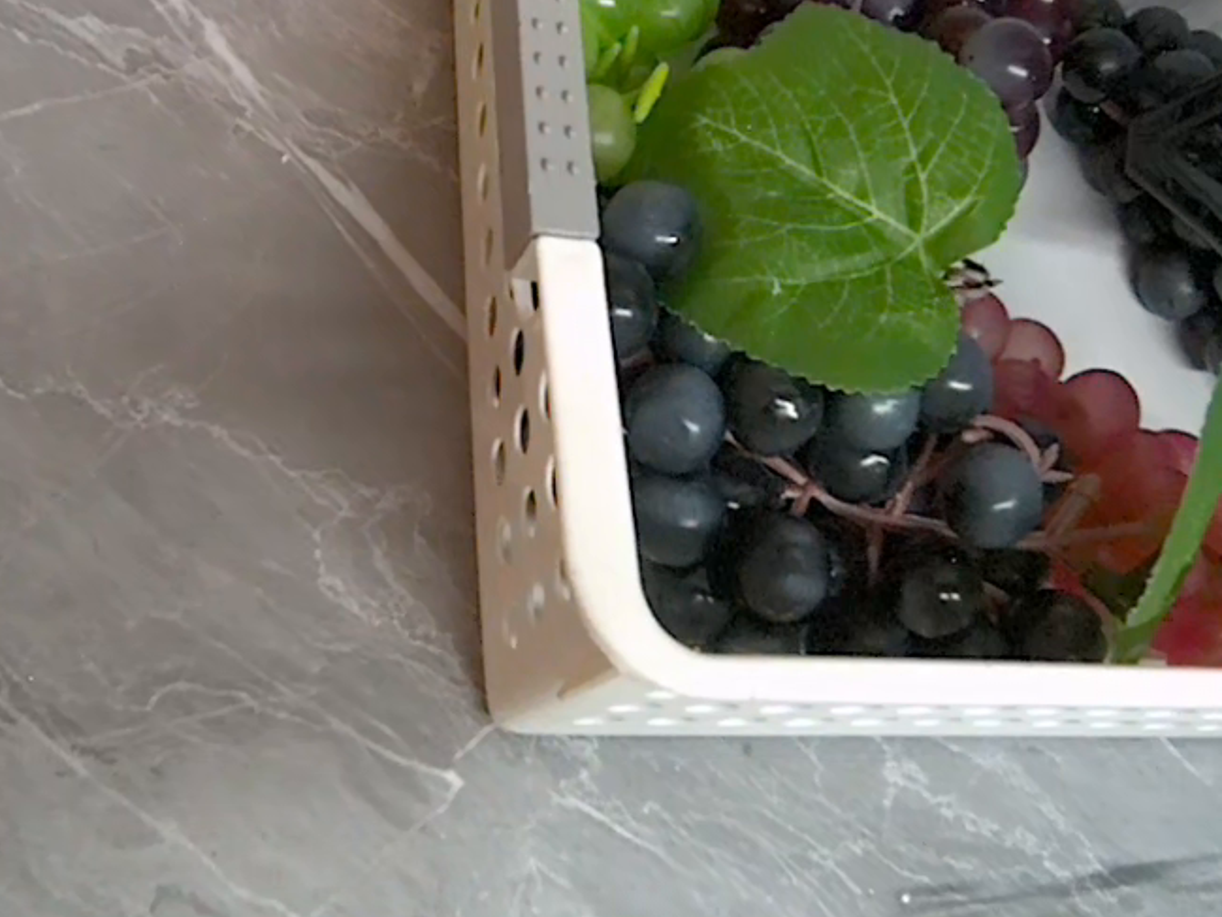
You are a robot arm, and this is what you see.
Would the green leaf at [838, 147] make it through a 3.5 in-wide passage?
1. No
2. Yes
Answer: 2
